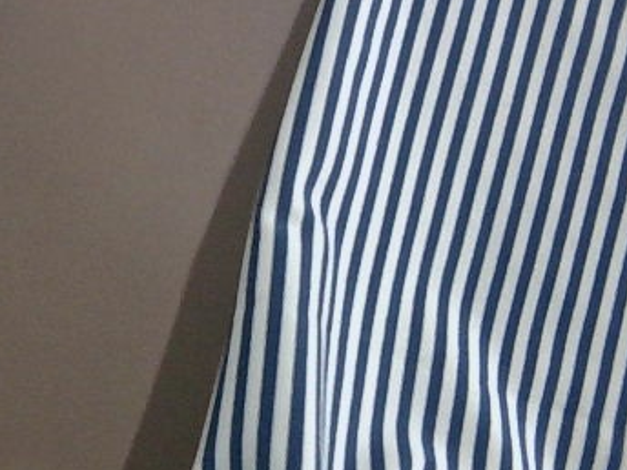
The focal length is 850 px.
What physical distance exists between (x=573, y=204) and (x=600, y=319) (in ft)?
0.10

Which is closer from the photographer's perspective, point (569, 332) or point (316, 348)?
point (316, 348)

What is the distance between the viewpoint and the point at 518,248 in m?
0.22

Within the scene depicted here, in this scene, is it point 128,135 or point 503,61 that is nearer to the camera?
point 128,135

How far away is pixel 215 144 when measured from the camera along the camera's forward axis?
20.7cm

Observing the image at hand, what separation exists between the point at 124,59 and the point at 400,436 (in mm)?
113

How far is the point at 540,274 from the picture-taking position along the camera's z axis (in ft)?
0.73

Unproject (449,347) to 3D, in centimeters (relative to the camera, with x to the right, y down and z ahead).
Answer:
(3.3, 2.7, 21.3)

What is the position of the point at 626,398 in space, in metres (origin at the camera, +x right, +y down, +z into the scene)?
(0.078, 0.041, 0.225)

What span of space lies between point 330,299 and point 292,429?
0.03 meters

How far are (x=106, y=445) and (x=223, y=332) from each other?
38 mm

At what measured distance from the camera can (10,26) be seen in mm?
199

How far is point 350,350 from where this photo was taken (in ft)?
0.68

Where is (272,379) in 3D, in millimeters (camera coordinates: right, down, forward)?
(-9, 33, 194)

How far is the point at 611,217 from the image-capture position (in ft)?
0.74

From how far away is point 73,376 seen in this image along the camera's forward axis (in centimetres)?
19.7

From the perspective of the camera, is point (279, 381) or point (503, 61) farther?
point (503, 61)

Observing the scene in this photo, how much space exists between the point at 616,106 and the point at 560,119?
16 millimetres

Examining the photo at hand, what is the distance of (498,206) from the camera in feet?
0.72

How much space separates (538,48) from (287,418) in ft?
0.38

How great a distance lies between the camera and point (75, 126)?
20.1 centimetres
